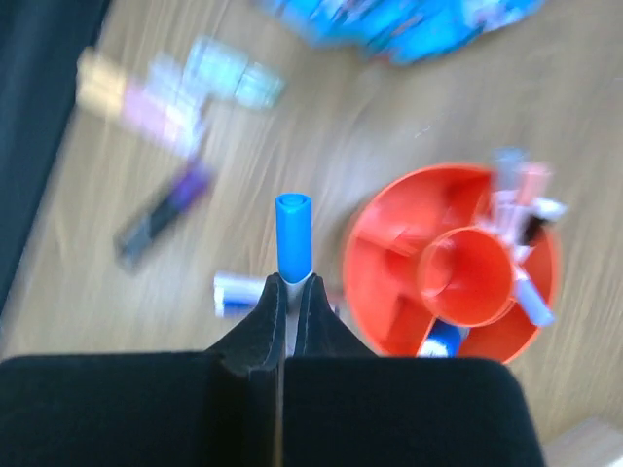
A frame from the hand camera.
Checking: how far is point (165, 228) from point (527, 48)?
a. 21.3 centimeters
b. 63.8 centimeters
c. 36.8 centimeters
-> c.
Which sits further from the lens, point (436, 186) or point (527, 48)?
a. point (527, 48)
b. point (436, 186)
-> a.
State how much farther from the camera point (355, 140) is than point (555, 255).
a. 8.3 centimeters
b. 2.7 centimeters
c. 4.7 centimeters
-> a.
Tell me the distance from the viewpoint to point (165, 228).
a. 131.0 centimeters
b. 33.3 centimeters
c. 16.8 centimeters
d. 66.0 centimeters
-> b.
